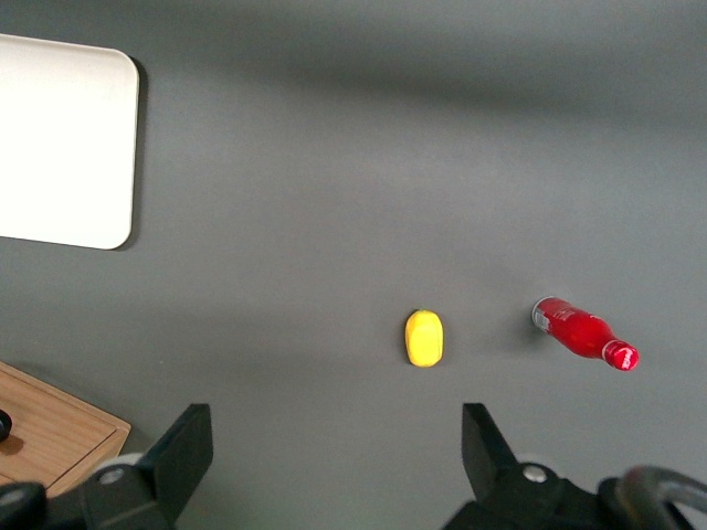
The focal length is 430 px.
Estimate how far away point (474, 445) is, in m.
0.12
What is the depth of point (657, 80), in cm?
56.7
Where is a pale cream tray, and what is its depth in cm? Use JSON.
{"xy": [61, 141], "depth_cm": 57.6}
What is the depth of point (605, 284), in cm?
60.6
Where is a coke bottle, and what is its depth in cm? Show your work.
Location: (584, 332)
Edges: (577, 353), (595, 315)
Size in the image = sqrt((595 - 577)**2 + (353 - 315)**2) = 42 px
Real size ~ 5.1 cm
Depth = focal length * real size / size in the image = 430 * 5.1 / 42 = 52.2 cm
